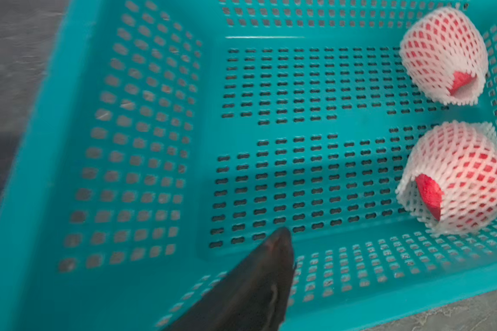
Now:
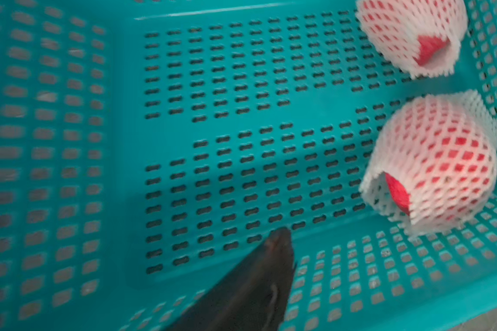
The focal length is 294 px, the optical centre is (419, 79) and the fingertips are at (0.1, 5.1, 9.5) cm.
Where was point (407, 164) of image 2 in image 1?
[442, 168]
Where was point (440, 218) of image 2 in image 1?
[462, 219]
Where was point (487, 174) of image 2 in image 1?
out of view
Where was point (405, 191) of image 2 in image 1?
[438, 190]
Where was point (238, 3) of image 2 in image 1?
[302, 33]
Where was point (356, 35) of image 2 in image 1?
[393, 68]
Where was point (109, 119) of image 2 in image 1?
[197, 114]
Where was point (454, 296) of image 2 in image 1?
[459, 277]
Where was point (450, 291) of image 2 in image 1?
[457, 272]
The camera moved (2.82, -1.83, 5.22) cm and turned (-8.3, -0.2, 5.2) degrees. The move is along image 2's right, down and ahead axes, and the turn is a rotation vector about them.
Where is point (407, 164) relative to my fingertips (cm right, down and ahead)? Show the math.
Match in image 1: (442, 168)
Lens distortion: small
Corrected for the turn = (442, 168) rotated by (8.3, 0.2, -5.2) degrees = (448, 121)
Shift in y = 121 - 164 = -43 px
Pixels from centre = 121 - 79 = 42 px
Depth = (focal length × move down - pixels from centre × move ahead) / shift = (294 × (-1.83) - 42 × 5.22) / (-43) = (-538.02 - 219.24) / (-43) = -757.26 / (-43) = 17.6 cm
Right of the camera ≈ -0.7 cm
Down from the camera ≈ 4.8 cm
From the fingertips = (right, down, depth) - fingertips = (-0.7, 4.8, 17.6) - (0.1, 5.1, 9.5) = (-0.8, -0.3, 8.1) cm
Between the fingers? no
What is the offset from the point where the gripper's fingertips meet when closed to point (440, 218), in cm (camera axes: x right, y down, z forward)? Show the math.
Match in image 1: (462, 219)
Lens distortion: small
Corrected for the turn = (462, 219) rotated by (8.3, 0.2, -5.2) degrees = (471, 166)
Shift in y = 166 - 218 = -52 px
Pixels from centre = 166 - 79 = 87 px
Depth = (focal length × move down - pixels from centre × move ahead) / shift = (294 × (-1.83) - 87 × 5.22) / (-52) = (-538.02 - 454.14) / (-52) = -992.16 / (-52) = 19.1 cm
Right of the camera ≈ 1.4 cm
Down from the camera ≈ 8.5 cm
From the fingertips = (right, down, depth) - fingertips = (1.4, 8.5, 19.1) - (0.1, 5.1, 9.5) = (1.3, 3.4, 9.6) cm
Between the fingers? no
